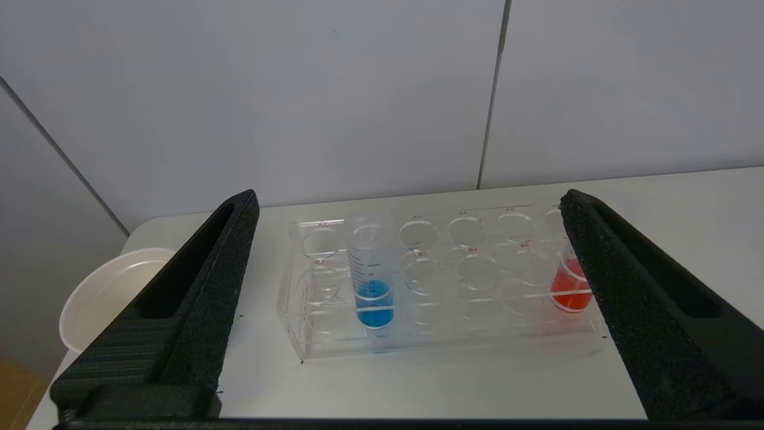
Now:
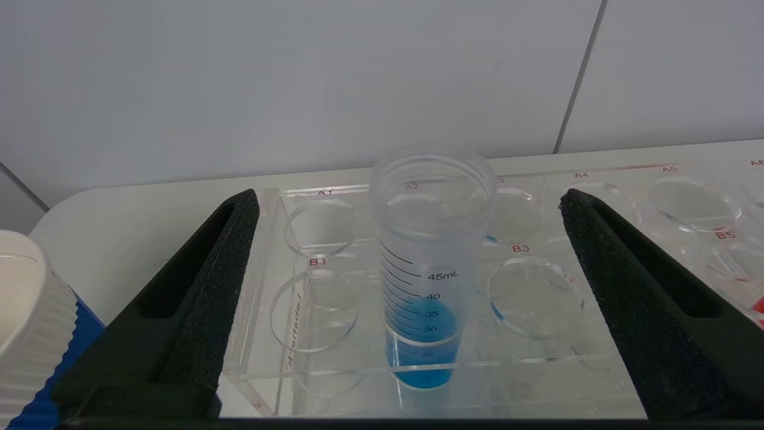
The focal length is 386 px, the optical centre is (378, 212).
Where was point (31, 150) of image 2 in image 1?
[124, 192]
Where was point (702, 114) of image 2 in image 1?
[572, 162]
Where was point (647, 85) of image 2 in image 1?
[531, 146]
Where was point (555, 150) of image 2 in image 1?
[477, 186]
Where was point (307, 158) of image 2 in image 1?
[309, 194]
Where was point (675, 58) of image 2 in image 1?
[545, 130]
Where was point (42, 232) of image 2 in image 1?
[130, 247]
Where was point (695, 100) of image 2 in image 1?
[565, 154]
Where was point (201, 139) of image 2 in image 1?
[238, 183]
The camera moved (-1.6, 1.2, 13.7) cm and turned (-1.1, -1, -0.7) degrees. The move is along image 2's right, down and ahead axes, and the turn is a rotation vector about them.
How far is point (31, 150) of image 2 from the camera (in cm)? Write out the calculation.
Same point in image 1: (124, 192)
Lens distortion: small
Without the rotation = (124, 192) rotated by (1.1, 1, 0.7) degrees = (134, 182)
Shift in x = 134 - 31 = 103 px
Pixels from centre = 134 - 378 = -244 px
Depth = (focal length · move right - pixels from centre · move ahead) / shift = (386 · (-1.6) - (-244) · 13.7) / 103 = (-617.6 - (-3342.8)) / 103 = 2725.2 / 103 = 26.5 cm
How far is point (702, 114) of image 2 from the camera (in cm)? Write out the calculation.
Same point in image 1: (572, 162)
Lens distortion: small
Without the rotation = (572, 162) rotated by (1.1, 1, 0.7) degrees = (582, 156)
Shift in x = 582 - 702 = -120 px
Pixels from centre = 582 - 378 = 204 px
Depth = (focal length · move right - pixels from centre · move ahead) / shift = (386 · (-1.6) - 204 · 13.7) / (-120) = (-617.6 - 2794.8) / (-120) = -3412.4 / (-120) = 28.4 cm
